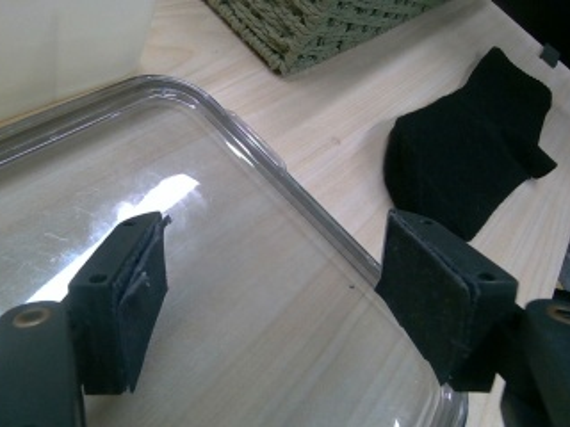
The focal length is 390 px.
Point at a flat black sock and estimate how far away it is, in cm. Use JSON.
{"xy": [474, 152], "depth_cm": 25.5}
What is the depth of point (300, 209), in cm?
18.2
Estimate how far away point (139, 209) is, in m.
0.151
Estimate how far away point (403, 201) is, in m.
0.211
